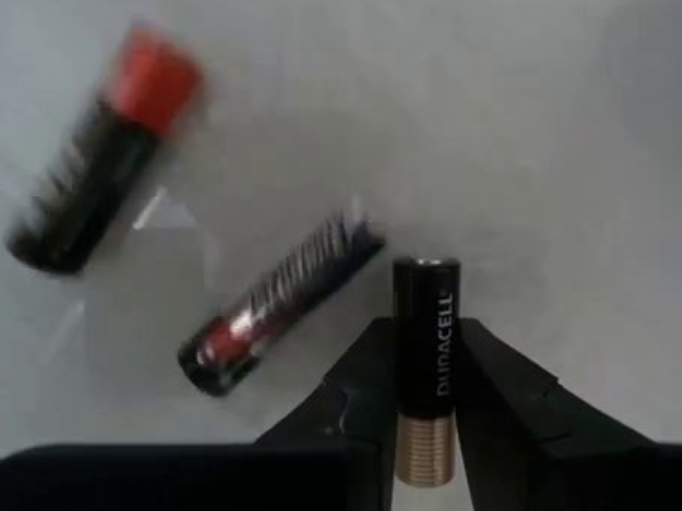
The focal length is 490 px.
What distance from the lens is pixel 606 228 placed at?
0.392 ft

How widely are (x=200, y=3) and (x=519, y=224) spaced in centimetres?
9.0

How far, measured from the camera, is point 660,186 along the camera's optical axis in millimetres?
118

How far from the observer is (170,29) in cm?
11.0

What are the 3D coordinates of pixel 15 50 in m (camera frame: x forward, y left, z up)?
(0.109, 0.070, 0.044)

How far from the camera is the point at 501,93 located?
11.4cm

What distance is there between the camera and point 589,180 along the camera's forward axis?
0.386 ft

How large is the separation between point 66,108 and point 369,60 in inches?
2.69

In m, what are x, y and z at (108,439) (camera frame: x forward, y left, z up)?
(0.122, 0.056, -0.045)

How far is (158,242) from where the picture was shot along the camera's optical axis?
0.381ft

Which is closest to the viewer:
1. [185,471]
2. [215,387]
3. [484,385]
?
[185,471]

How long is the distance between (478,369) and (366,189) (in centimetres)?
5.4

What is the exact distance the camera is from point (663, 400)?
4.98 inches

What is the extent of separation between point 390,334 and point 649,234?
0.256 ft

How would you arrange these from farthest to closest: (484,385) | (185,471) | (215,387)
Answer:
(215,387) > (484,385) > (185,471)

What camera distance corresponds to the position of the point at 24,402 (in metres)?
0.120

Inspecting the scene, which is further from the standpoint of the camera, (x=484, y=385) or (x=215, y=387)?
(x=215, y=387)

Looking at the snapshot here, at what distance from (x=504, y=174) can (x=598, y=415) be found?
0.069 metres

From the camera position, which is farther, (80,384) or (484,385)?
(80,384)

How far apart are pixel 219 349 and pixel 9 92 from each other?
7.3 cm

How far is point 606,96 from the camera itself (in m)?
0.115

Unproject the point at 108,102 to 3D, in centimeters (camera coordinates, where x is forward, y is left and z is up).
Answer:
(10.4, 4.8, 3.2)

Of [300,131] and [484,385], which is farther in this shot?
[300,131]
